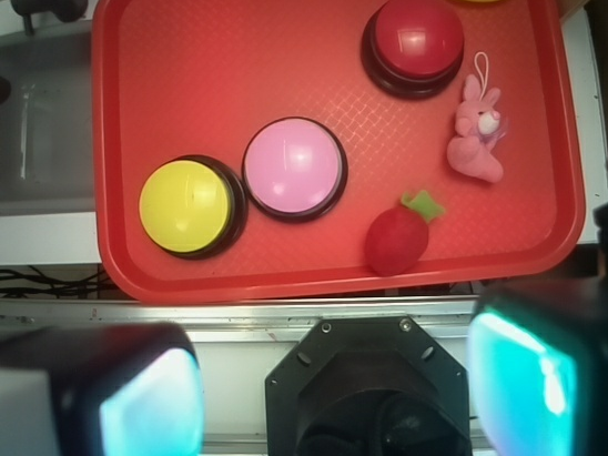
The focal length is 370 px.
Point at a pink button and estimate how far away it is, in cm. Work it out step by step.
Position in the image: (294, 166)
Endpoints: (243, 169), (345, 169)
Size in pixels = 345 - 243 = 102 px
Actual size ≈ 8.4 cm
Depth = focal length × actual size / size in pixels = 370 × 8.4 / 102 = 30.5 cm
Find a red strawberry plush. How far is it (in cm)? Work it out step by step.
Position in the image: (396, 239)
Endpoints: (370, 266), (434, 203)
Size in pixels = √((434 - 370)² + (266 - 203)²) = 90 px
Actual size ≈ 7.3 cm
Depth = focal length × actual size / size in pixels = 370 × 7.3 / 90 = 30.0 cm
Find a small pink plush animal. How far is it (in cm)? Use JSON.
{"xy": [476, 133], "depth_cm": 28.9}
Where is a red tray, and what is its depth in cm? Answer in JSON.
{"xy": [122, 76], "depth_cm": 33.5}
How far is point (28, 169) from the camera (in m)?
0.34
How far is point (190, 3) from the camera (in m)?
0.34
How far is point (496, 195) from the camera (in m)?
0.32
